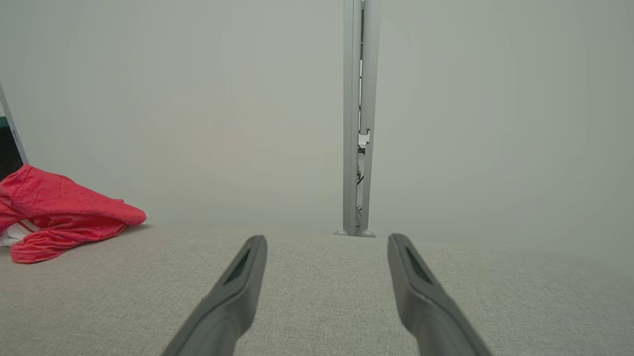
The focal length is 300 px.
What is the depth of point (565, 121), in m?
0.617
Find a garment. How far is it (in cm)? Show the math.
Position in the image: (50, 214)
Opposite edges: (41, 261), (74, 182)
Size in the image = √((74 − 41)² + (261 − 182)²) = 86 px
Physical size ≈ 13.0 cm
Distance = focal length × physical size / size in the image = 300 × 13.0 / 86 = 45.3 cm
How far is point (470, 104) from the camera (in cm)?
64.4
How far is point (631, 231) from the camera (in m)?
0.671
